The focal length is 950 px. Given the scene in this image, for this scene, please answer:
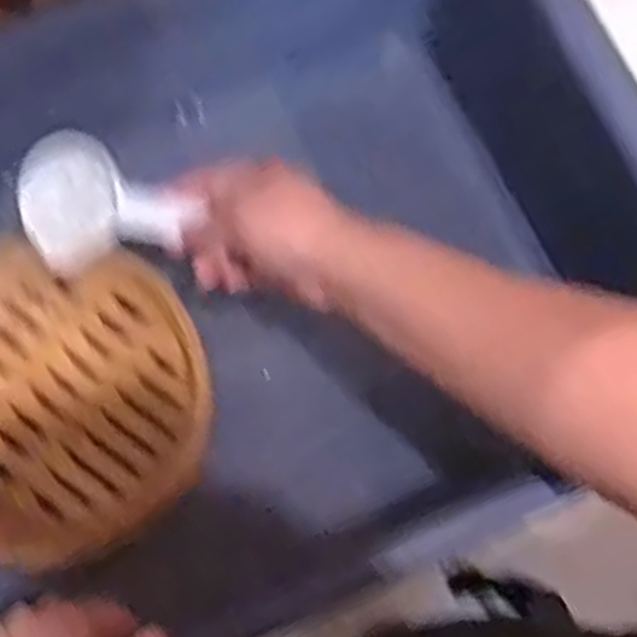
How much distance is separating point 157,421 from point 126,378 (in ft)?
0.116

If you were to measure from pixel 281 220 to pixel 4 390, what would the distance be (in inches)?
8.82

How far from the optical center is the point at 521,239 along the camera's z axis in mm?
682

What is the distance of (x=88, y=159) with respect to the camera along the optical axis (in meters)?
0.581

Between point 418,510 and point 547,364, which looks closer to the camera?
point 547,364

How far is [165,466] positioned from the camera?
596mm

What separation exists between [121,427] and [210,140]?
23.9 centimetres

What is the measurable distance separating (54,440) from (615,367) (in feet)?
1.123

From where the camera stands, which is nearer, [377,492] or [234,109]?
[377,492]

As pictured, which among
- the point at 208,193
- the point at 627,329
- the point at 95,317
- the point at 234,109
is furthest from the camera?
the point at 234,109

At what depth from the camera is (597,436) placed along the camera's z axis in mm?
418

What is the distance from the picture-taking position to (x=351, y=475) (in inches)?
25.34

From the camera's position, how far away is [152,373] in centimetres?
61.2

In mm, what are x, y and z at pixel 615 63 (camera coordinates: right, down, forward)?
(165, -141, 581)

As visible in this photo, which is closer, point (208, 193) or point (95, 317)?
point (208, 193)

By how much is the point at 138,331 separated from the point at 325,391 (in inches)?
5.25

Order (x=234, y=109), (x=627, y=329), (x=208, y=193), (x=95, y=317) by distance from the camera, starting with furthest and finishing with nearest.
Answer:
(x=234, y=109) > (x=95, y=317) > (x=208, y=193) > (x=627, y=329)

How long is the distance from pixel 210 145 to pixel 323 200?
0.250m

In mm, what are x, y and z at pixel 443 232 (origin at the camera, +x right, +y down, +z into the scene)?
(88, -60, 711)

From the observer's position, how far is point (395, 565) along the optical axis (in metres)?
0.619

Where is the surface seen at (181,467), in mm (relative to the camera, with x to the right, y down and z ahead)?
(-88, 95, 599)

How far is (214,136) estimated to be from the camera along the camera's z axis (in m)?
0.721

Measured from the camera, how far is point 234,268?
0.552 metres
